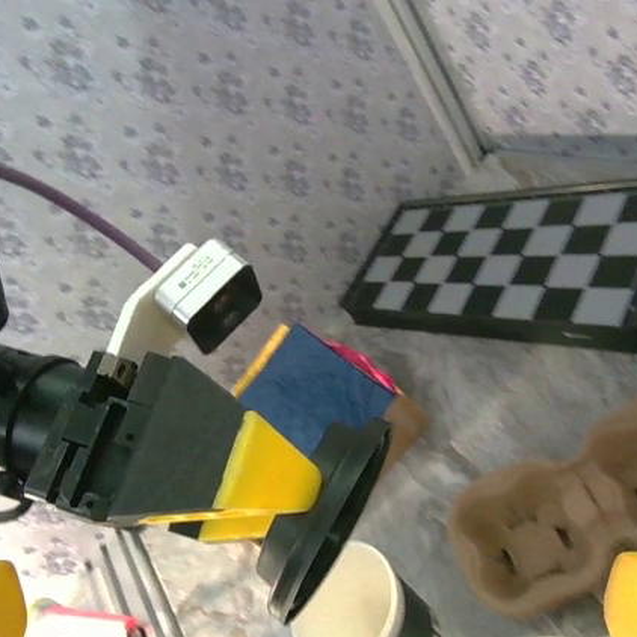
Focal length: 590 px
find the forward offset of the cup at [363, 622] from the fingertips along the gripper's axis
No need to be exact.
roughly 0.22 m
How far does the TCP still need to travel forward to reach the level of the black lid? No need to be exact.
roughly 0.09 m
To aim at the cup at [363, 622], where should the TCP go, across and up or down? No need to be exact.
0.04 m right; 0.26 m down
